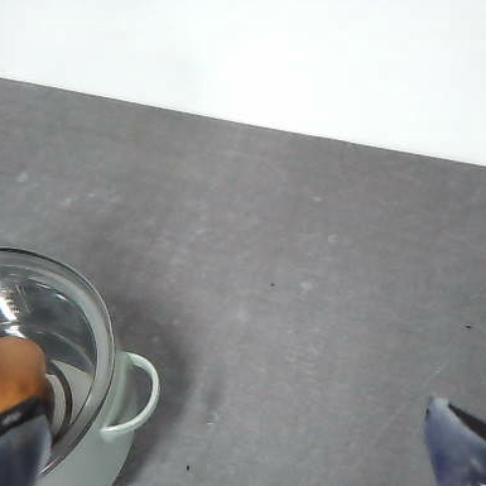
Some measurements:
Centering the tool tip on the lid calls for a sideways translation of one hundred eighty-eight millimetres to the left.
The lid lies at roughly five hundred eighteen millimetres from the camera.
